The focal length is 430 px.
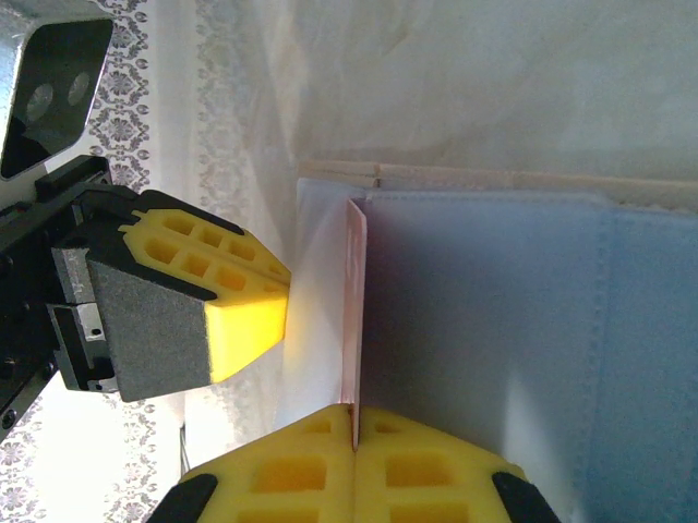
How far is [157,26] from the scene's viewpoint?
0.57 metres

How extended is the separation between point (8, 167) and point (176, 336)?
6.4 cm

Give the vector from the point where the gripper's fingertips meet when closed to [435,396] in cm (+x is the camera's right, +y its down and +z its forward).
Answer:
(1.8, -0.8, -0.2)

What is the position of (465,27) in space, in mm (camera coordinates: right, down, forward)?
(24, -49, 87)

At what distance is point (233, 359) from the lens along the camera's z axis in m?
0.14

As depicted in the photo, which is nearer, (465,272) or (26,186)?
(465,272)

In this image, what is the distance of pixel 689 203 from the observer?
0.05m

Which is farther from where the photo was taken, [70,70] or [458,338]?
[70,70]

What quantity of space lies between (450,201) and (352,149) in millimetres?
54

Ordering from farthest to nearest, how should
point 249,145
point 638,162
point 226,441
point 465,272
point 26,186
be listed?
point 226,441, point 249,145, point 26,186, point 465,272, point 638,162

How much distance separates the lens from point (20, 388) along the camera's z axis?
0.13 meters

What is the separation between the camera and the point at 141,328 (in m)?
0.13

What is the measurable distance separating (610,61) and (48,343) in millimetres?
163

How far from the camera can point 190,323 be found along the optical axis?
0.429ft

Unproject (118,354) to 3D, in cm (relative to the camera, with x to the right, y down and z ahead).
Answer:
(-7.4, 2.8, 13.7)

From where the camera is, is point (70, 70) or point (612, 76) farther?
point (70, 70)

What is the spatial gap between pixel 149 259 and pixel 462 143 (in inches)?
3.87

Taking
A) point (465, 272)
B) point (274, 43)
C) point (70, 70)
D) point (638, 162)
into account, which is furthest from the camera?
point (274, 43)

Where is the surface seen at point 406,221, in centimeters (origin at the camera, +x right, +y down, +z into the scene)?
(1.3, -1.0, 9.7)

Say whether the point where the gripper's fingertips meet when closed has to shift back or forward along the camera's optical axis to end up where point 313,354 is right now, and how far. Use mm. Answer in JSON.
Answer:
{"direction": "forward", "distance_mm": 48}

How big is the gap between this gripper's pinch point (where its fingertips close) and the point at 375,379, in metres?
0.02

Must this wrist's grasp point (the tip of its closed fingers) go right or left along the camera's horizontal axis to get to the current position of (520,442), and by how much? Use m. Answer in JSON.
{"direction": "right", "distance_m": 0.029}

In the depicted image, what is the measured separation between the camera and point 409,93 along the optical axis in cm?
10.4

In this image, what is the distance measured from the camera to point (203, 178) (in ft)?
1.27

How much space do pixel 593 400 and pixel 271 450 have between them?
5.1 cm

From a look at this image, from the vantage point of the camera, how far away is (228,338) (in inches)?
5.34

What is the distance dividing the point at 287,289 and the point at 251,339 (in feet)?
0.07
